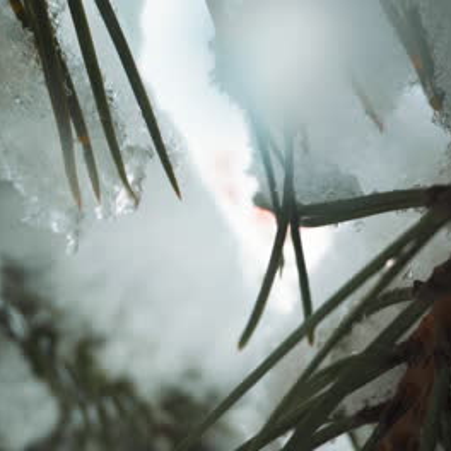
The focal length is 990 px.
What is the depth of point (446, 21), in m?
0.20
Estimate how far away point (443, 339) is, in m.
0.15
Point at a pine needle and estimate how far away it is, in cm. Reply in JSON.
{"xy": [298, 236], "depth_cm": 16.5}
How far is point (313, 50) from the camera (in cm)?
21.7
